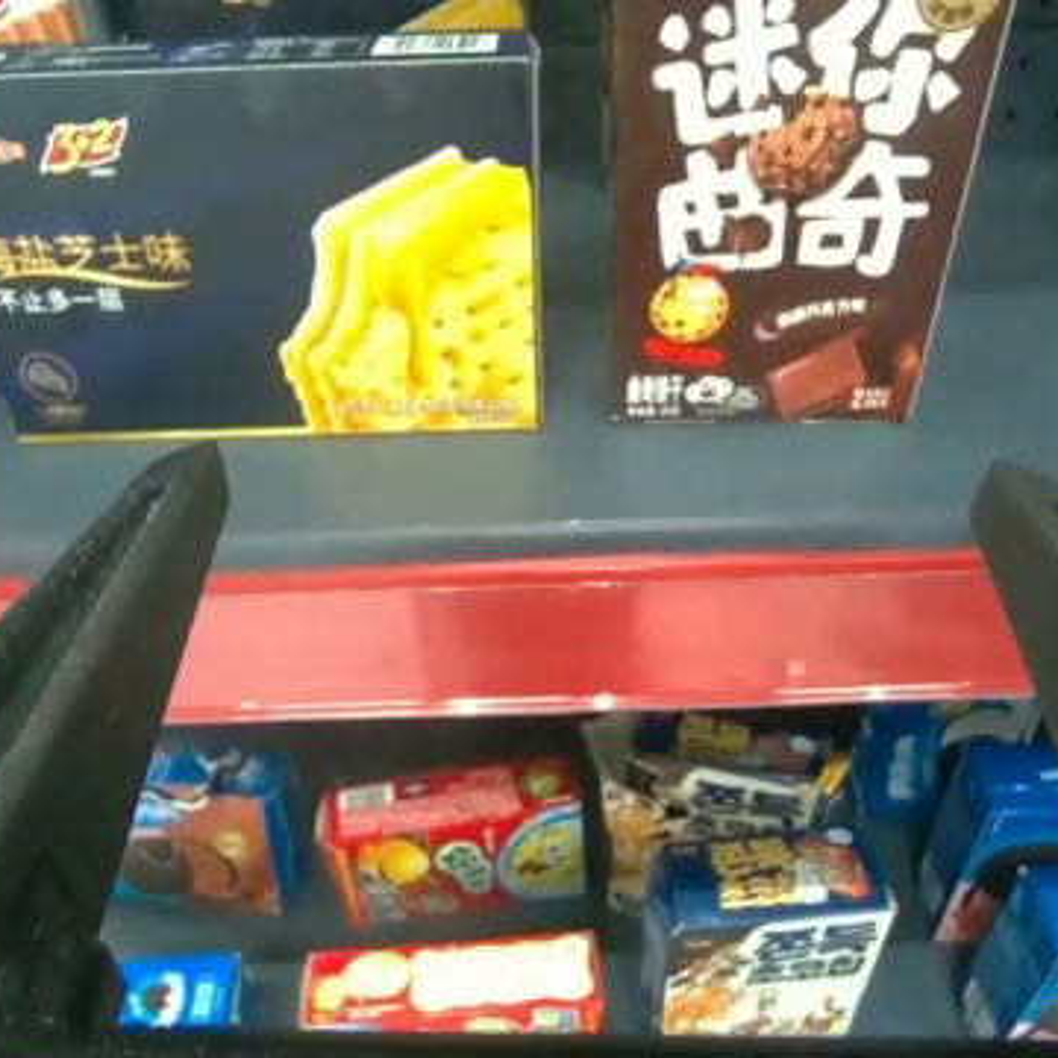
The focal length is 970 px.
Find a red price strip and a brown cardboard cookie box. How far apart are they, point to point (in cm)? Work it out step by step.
Red price strip: pixel (553, 633), depth ≈ 25.3 cm
Brown cardboard cookie box: pixel (803, 204), depth ≈ 24.9 cm
Difference across the image ≈ 12.8 cm
Depth difference = 25.3 - 24.9 = 0.4 cm
Straight-line distance = √(difference across the image² + depth difference²) = √(12.8² + 0.4²) = 12.8 cm
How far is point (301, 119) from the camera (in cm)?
23.4
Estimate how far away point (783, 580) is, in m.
0.25
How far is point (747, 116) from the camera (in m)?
0.24
